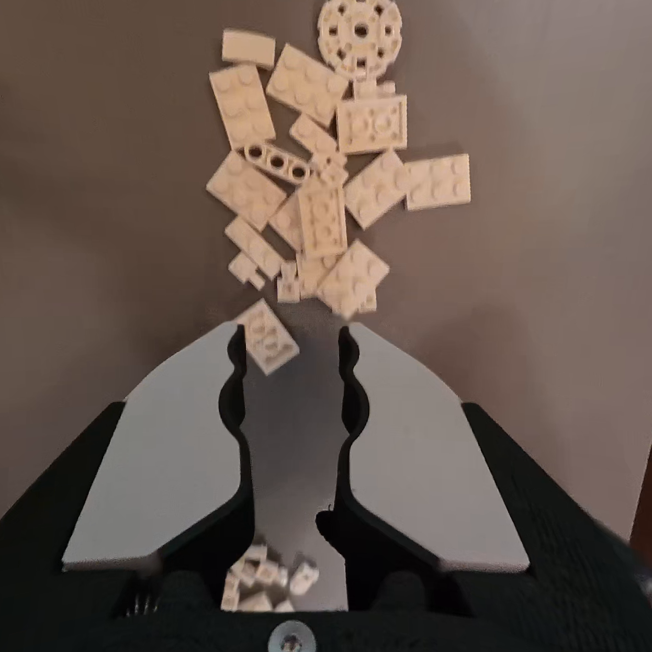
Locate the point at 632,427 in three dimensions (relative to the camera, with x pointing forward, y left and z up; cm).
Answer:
(19.4, -13.3, -4.6)

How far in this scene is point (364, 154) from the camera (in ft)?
0.519

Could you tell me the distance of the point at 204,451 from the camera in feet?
0.257

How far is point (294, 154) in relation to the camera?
154 mm

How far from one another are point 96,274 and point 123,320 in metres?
0.019

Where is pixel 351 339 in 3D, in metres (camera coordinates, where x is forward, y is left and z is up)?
(0.118, -0.006, -0.005)

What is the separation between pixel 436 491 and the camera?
2.89 inches

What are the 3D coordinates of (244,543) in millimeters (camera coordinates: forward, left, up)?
(72, 15, -40)

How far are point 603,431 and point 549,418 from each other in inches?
1.05

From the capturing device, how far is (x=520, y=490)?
7.5 cm

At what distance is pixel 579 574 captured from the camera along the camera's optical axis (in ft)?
0.202

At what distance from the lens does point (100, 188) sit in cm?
14.6

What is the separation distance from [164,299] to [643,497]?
245 mm

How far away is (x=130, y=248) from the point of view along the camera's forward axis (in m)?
0.150

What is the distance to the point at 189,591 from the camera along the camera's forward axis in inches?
2.14
